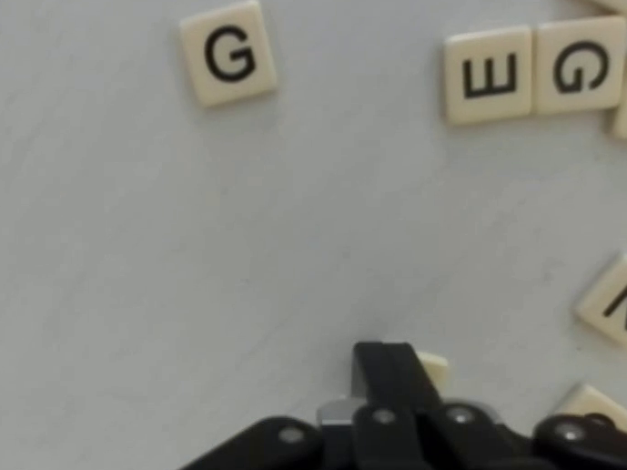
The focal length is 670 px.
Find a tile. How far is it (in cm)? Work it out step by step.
Position in the image: (225, 35)
Endpoints: (217, 10), (239, 99)
Span in the image = sqrt((239 - 217)^2 + (99 - 10)^2) = 92 px
Physical span ≈ 1.9 cm
Depth = focal length * physical span / span in the image = 670 * 1.9 / 92 = 13.8 cm
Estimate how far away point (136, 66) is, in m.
0.151
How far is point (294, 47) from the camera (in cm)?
14.8
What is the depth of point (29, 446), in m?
0.190
